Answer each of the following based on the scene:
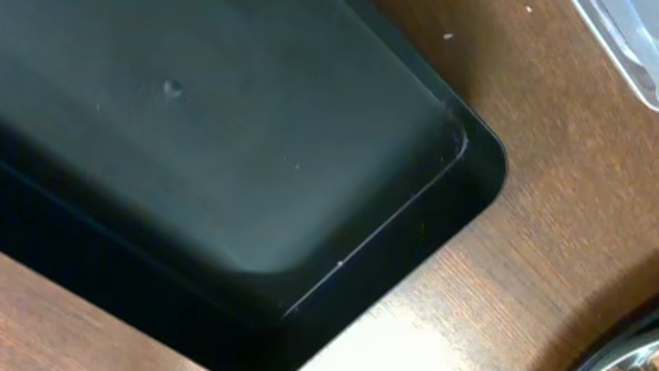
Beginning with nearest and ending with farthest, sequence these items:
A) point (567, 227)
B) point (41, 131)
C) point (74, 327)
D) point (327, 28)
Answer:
point (327, 28)
point (41, 131)
point (567, 227)
point (74, 327)

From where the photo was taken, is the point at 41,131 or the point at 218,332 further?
the point at 218,332

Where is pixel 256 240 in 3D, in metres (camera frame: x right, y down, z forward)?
(-0.039, 0.031, 0.311)

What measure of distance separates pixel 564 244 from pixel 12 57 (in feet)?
0.973

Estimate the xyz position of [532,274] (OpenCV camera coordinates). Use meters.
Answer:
(0.124, 0.054, 0.322)

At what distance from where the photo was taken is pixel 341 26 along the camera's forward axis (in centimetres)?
26.3

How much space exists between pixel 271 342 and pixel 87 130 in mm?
149

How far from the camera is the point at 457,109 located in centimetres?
27.3

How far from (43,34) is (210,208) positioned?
106 millimetres

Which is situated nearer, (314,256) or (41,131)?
(41,131)

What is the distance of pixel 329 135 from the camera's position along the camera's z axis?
0.938 feet

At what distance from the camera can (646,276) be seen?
32.3 cm

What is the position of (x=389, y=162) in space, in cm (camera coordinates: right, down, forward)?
(3.2, -1.2, 29.2)

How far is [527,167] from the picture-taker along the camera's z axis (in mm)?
292

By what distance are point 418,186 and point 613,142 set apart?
11.1 cm

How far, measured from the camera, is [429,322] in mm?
335

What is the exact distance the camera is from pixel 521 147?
11.33 inches

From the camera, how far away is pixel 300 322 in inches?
12.69

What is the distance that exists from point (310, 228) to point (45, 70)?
144 mm

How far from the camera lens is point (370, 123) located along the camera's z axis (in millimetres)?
283

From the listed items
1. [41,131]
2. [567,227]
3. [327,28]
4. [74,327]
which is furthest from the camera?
[74,327]

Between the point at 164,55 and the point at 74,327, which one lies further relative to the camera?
the point at 74,327

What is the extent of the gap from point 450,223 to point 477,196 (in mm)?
20
